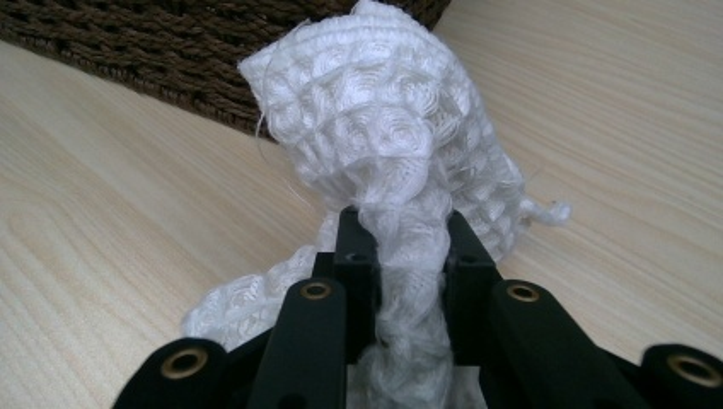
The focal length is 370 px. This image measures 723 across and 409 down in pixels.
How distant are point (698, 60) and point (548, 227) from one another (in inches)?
7.78

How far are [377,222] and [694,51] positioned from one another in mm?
310

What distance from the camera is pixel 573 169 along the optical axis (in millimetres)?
194

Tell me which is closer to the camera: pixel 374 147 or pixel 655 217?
pixel 374 147

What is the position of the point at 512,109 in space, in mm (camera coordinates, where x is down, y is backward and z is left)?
(-55, -216, -89)

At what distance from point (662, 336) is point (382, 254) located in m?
0.142

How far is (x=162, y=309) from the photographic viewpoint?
0.474 ft

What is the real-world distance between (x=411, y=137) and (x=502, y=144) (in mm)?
137

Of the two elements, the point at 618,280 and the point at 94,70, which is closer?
the point at 618,280

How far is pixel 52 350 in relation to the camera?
13.5 centimetres

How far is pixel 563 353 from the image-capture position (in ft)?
0.175

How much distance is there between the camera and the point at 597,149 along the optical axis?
0.203m

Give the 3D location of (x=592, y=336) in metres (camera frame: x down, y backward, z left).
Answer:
(0.053, -0.148, -0.093)

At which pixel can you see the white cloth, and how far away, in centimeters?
(384, 145), 8.3 centimeters

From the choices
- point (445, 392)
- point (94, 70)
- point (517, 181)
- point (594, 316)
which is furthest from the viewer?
point (94, 70)

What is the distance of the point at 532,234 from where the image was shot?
17.1 cm

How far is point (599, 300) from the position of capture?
0.511ft

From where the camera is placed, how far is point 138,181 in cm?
17.6
